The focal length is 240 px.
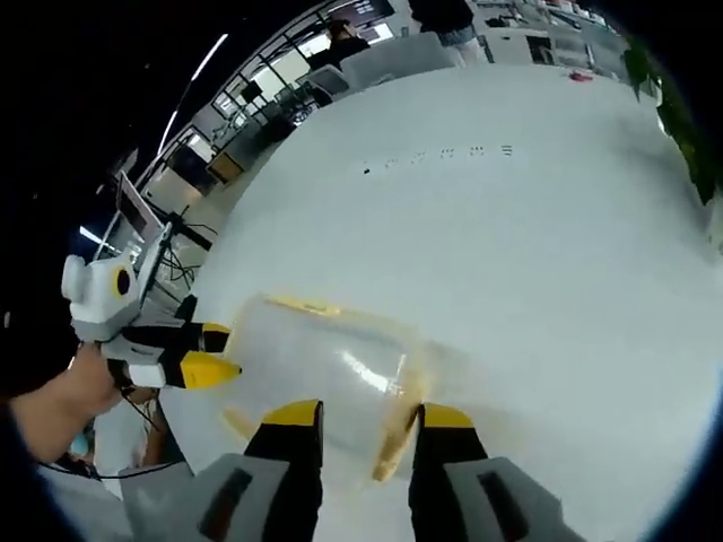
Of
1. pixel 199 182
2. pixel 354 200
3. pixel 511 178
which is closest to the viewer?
pixel 511 178

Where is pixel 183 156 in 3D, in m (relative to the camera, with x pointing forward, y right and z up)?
(3.422, -3.871, 2.874)

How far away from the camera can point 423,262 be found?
222mm

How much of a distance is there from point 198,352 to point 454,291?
219mm

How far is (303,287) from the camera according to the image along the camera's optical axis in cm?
29.2

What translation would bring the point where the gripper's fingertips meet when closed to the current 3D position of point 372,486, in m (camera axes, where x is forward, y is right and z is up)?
(0.023, -0.004, -0.111)

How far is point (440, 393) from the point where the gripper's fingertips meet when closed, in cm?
6.5

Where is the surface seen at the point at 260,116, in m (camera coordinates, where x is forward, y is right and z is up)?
(3.418, -2.007, 3.373)

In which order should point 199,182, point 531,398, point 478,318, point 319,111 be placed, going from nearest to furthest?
point 531,398 → point 478,318 → point 319,111 → point 199,182

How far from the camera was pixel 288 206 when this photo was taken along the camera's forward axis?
0.416 meters

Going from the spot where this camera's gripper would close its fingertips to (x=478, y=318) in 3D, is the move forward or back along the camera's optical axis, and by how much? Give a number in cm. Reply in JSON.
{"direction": "forward", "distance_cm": 4.7}

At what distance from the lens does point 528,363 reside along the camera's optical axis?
5.49 inches

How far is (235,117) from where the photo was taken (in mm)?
3374

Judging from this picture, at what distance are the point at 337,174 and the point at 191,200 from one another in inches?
213.10

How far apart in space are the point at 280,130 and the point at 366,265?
187.34 inches

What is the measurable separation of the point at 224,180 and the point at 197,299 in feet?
15.527

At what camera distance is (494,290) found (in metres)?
0.176

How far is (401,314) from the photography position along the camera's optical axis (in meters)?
0.211

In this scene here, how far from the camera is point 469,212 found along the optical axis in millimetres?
218

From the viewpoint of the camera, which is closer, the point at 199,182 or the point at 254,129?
the point at 254,129

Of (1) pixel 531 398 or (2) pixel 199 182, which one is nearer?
(1) pixel 531 398

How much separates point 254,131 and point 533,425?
524.0cm

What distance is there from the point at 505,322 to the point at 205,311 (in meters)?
0.525

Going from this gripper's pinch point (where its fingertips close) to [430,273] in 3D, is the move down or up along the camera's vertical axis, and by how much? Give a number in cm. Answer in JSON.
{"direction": "up", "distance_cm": 7.0}

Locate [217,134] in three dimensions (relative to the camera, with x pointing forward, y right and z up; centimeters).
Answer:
(346.8, -302.4, 321.2)

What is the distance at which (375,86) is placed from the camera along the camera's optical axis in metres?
0.590

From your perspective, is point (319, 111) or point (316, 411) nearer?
point (316, 411)
